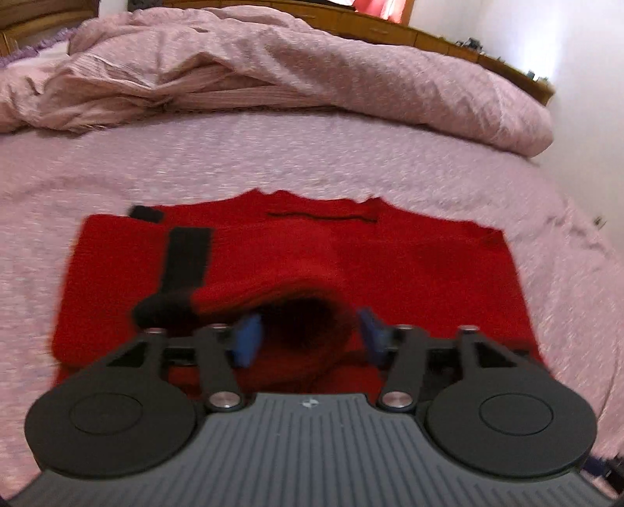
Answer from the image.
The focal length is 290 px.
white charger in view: No.
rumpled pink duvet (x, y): <272, 66>
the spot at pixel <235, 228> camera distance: 0.221 meters.
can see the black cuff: Yes.
